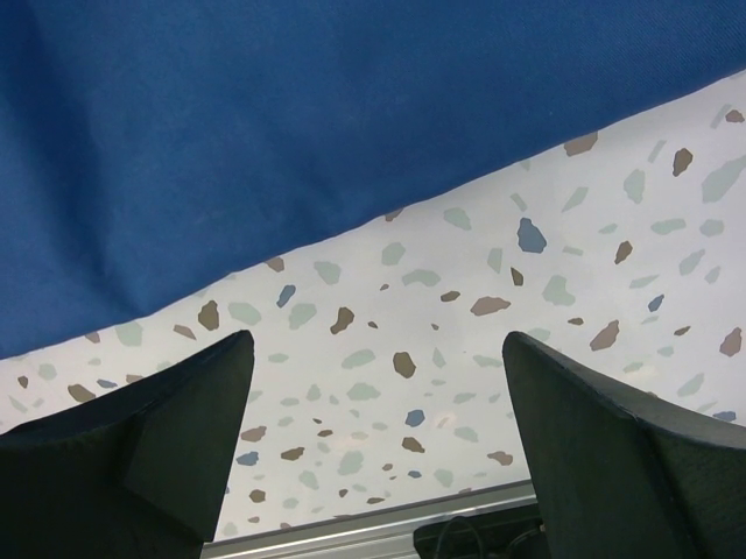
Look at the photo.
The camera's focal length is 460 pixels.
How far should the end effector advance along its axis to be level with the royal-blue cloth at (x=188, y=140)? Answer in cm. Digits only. 9.3
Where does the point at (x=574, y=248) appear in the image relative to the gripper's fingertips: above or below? above
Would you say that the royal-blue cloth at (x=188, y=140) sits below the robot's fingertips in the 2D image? no
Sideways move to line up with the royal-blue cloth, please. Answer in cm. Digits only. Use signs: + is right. -8.3
